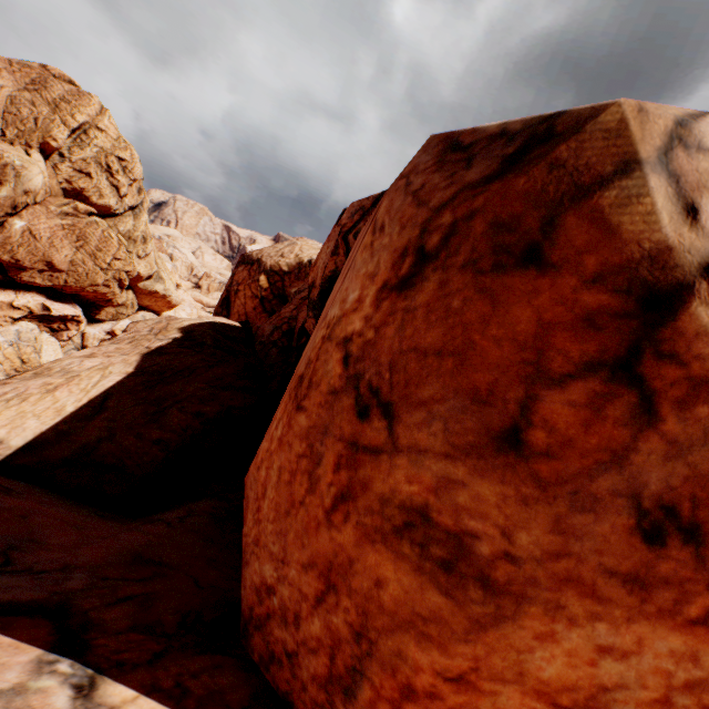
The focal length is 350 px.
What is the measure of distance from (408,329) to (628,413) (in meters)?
1.65

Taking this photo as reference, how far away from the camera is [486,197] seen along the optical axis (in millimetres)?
2602

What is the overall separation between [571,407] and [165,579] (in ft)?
23.1

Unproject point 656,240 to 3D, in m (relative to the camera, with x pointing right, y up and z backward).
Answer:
(1.84, 0.69, -2.16)

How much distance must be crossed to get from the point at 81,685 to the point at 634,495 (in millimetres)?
5279

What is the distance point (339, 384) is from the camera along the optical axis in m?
3.85

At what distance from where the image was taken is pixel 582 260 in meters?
2.30

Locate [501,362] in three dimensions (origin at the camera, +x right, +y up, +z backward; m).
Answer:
(1.07, -0.06, -2.57)

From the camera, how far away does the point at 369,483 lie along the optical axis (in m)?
3.41

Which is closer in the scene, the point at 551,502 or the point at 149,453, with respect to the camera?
the point at 551,502

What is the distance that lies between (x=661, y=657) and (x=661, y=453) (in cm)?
158

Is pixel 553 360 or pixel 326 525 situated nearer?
pixel 553 360

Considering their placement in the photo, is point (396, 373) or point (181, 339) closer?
point (396, 373)

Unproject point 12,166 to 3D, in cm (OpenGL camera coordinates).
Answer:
(-3242, 1781, -3362)

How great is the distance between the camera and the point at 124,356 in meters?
14.3

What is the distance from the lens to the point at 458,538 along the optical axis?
2.81m

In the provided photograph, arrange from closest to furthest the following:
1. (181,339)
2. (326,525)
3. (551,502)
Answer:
(551,502)
(326,525)
(181,339)

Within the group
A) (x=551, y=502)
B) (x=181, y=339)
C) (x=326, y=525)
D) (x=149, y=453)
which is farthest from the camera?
(x=181, y=339)

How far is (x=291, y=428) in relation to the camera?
4.59 metres

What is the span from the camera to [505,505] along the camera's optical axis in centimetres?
262

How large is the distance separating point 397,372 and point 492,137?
7.19 ft

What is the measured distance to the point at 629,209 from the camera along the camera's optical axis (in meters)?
2.24

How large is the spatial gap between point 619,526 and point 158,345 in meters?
16.5
